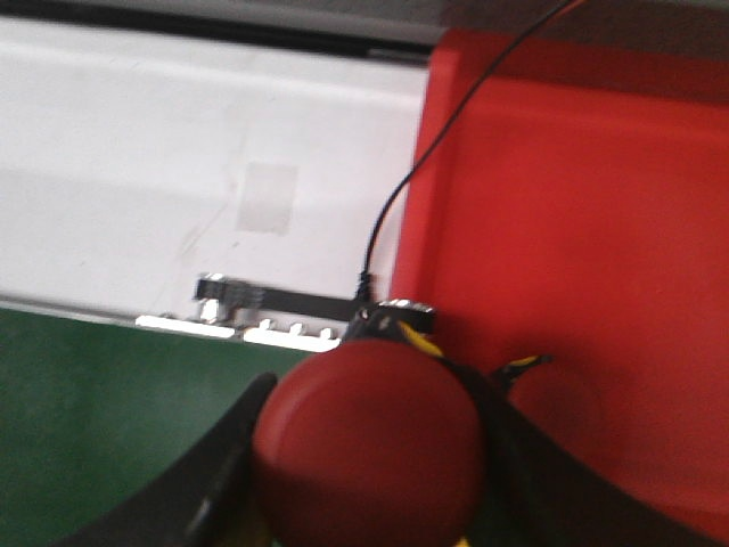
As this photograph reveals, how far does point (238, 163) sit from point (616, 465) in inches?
10.22

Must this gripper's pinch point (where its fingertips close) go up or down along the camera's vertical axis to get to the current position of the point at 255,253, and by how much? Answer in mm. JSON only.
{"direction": "up", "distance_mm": 36}

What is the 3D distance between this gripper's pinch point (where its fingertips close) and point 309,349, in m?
0.123

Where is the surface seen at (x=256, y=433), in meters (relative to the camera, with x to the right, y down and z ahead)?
(-0.016, 0.027, 0.087)

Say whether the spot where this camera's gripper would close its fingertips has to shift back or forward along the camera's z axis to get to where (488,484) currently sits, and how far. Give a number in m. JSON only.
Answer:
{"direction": "back", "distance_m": 0.031}

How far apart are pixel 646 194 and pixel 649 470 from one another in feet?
0.470

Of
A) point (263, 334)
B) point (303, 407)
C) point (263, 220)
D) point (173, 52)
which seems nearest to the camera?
point (303, 407)

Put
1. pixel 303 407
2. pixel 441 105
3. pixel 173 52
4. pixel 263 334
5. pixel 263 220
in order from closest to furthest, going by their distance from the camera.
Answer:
pixel 303 407 → pixel 263 334 → pixel 441 105 → pixel 263 220 → pixel 173 52

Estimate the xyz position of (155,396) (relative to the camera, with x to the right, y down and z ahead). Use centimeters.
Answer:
(-8.7, 5.7, 23.9)

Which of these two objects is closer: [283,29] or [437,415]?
[437,415]

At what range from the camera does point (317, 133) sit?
32.7 cm

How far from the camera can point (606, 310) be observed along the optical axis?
298mm

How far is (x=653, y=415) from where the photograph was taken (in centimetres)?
28.9

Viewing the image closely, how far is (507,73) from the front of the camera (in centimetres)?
31.7

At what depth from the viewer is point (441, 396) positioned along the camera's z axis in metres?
0.087

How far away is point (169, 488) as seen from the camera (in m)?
0.074

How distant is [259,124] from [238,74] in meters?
0.035

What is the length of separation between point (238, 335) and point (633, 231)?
0.215 metres

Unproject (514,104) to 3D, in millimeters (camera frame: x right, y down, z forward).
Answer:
(87, -88, 319)

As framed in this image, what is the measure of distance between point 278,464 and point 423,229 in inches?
8.17

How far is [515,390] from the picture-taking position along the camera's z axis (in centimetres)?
22.5

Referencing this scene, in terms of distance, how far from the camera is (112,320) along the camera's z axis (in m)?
0.246

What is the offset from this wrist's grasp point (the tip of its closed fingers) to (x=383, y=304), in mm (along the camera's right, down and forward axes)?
(7, -13, 121)

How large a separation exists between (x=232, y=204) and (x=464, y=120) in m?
0.141

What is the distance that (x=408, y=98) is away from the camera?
327mm

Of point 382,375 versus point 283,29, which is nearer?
point 382,375
